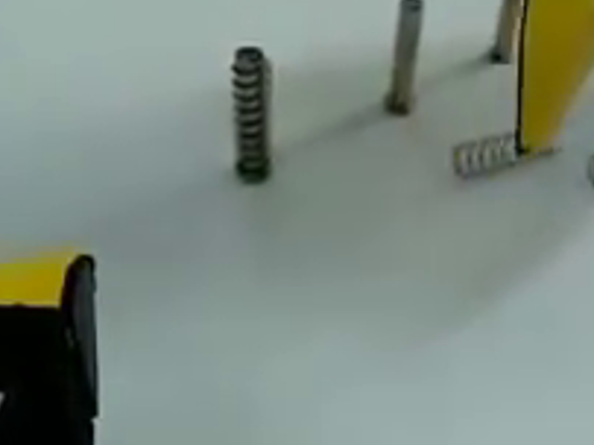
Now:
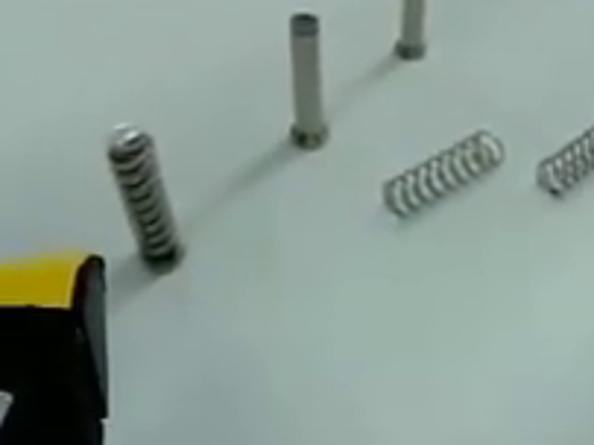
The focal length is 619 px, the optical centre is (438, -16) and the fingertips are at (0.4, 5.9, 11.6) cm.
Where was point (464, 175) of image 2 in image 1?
[525, 156]
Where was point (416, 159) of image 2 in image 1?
[487, 134]
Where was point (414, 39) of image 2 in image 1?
[504, 45]
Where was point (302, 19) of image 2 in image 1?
[411, 0]
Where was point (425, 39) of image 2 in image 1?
[512, 47]
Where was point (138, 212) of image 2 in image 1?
[245, 123]
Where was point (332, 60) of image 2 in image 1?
[428, 50]
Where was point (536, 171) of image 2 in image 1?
[588, 163]
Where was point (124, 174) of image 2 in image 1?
[241, 86]
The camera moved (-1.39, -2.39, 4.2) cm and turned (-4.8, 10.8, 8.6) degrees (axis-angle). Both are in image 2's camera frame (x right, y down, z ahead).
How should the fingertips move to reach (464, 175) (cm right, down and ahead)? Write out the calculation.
In image 1: (525, 156)
Lens distortion: small
With the camera's turn undone = (525, 156) rotated by (4.8, -10.8, -8.6) degrees = (428, 94)
Parallax in y = 94 - 175 = -81 px
Pixels from centre = 94 - (-16) = 110 px
Depth = (focal length * move down - pixels from centre * move ahead) / parallax = (619 * (-2.39) - 110 * 4.2) / (-81) = (-1479.41 - 462) / (-81) = -1941.41 / (-81) = 24.0 cm
Right of the camera ≈ 1.1 cm
Down from the camera ≈ 7.7 cm
From the fingertips = (right, down, depth) - fingertips = (1.1, 7.7, 24.0) - (0.4, 5.9, 11.6) = (0.7, 1.8, 12.4) cm
Between the fingers? no
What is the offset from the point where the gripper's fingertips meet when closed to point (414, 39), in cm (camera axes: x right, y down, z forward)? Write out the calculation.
In image 1: (504, 45)
Lens distortion: small
With the camera's turn undone = (504, 45) rotated by (4.8, -10.8, -8.6) degrees = (392, -9)
Parallax in y = -9 - 39 = -48 px
Pixels from centre = -9 - (-16) = 7 px
Depth = (focal length * move down - pixels from centre * move ahead) / parallax = (619 * (-2.39) - 7 * 4.2) / (-48) = (-1479.41 - 29.4) / (-48) = -1508.81 / (-48) = 31.4 cm
Right of the camera = (x - centre x) * depth / focal length = (414 - 438) * 31.4 / 619 = -1.2 cm
Down from the camera = (y - centre y) * depth / focal length = (39 - (-16)) * 31.4 / 619 = 2.8 cm
From the fingertips = (right, down, depth) - fingertips = (-1.2, 2.8, 31.4) - (0.4, 5.9, 11.6) = (-1.6, -3.1, 19.8) cm
Between the fingers? no
